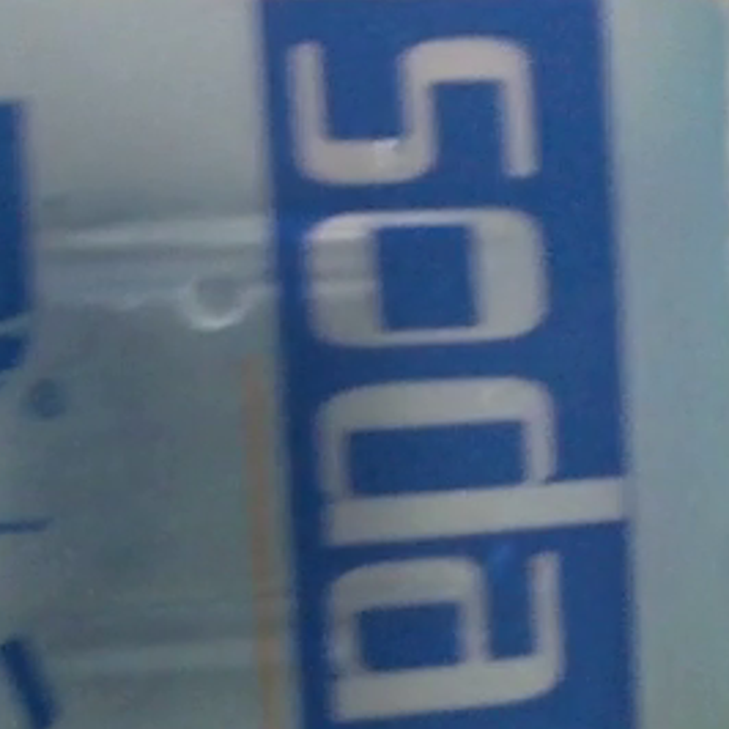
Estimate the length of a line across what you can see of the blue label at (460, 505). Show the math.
True size ~ 2.0 cm
Edges: (292, 514), (626, 497)
Apparent size = sqrt((626 - 292)**2 + (514 - 497)**2) = 334 px
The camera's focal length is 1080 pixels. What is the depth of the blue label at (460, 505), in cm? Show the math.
Distance from the camera = focal length * true size / apparent size = 1080 * 2.0 / 334 = 6.5 cm
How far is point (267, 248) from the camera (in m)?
0.059
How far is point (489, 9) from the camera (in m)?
0.060
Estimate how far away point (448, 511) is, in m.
0.061
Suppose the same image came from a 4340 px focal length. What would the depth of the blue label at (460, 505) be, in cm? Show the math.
Distance from the camera = focal length * true size / apparent size = 4340 * 2.0 / 334 = 26.0 cm
